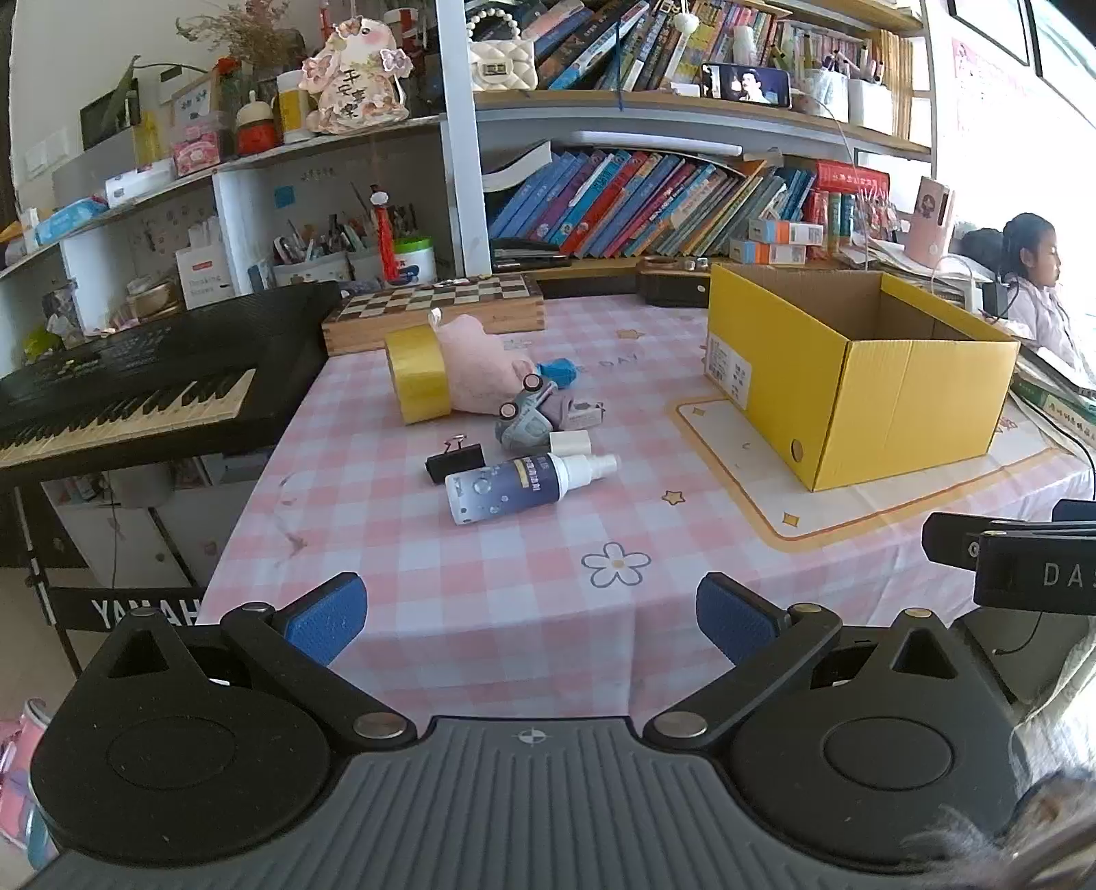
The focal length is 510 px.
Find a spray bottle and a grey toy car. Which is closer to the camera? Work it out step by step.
Spray bottle: at (510, 482), depth ≈ 33.3 cm
Grey toy car: at (525, 410), depth ≈ 38.1 cm
Compare the depths: 33.3 < 38.1
Closer to the camera: spray bottle
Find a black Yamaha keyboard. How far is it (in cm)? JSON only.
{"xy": [138, 390], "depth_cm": 56.3}
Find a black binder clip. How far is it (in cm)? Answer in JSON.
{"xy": [455, 456], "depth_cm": 37.6}
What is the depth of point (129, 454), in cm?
48.1
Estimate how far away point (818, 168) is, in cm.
76.8
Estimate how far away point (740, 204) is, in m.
0.788
